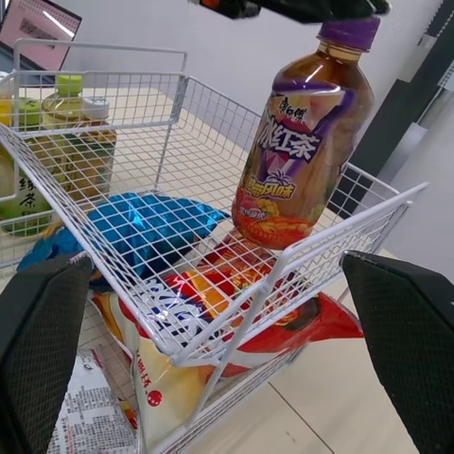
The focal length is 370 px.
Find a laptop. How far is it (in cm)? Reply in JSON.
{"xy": [41, 19], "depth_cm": 108.1}
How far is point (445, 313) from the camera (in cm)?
6.6
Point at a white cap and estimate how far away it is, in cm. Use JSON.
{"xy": [96, 104], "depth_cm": 38.8}
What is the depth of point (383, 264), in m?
0.085
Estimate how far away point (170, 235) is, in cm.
33.9
